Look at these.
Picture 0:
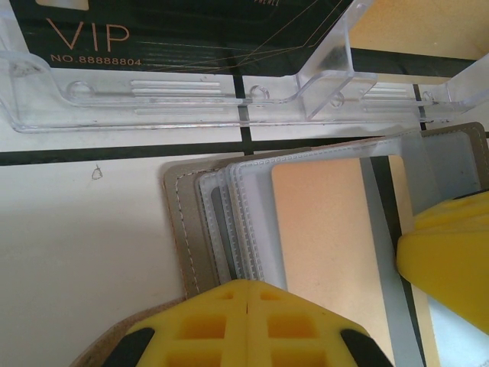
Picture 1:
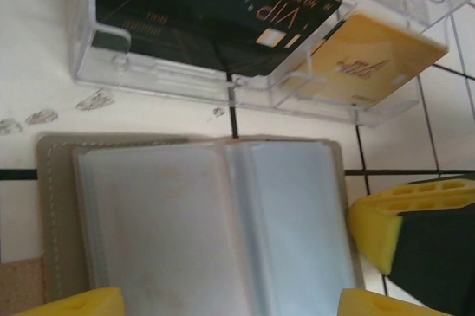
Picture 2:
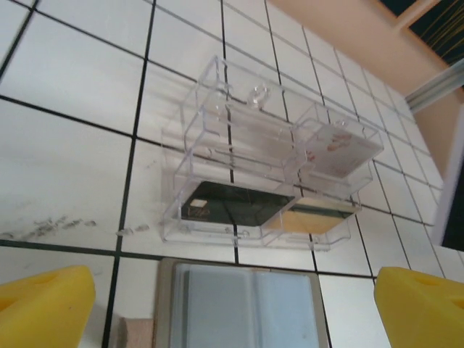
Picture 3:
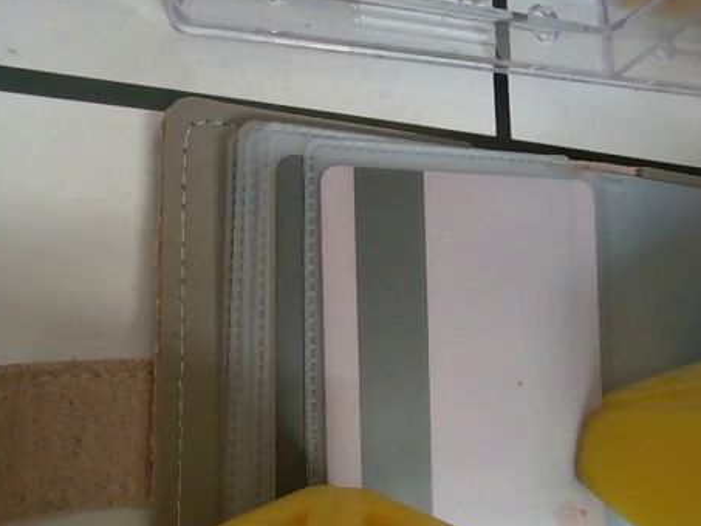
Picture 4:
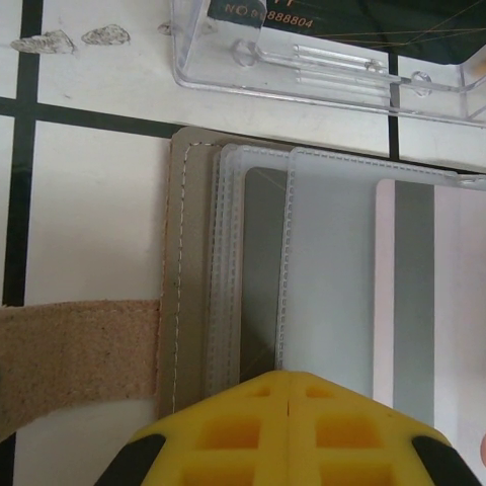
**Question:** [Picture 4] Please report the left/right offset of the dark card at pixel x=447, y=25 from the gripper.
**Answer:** Right 4.7cm.

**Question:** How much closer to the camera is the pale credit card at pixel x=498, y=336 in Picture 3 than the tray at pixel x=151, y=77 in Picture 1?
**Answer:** 3.8cm.

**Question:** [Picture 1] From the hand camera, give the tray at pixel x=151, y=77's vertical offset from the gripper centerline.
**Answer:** Up 4.6cm.

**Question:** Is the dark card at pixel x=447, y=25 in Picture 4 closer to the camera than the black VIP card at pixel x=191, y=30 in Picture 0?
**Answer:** No.

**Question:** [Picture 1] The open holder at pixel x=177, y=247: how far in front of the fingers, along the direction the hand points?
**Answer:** 3.6cm.

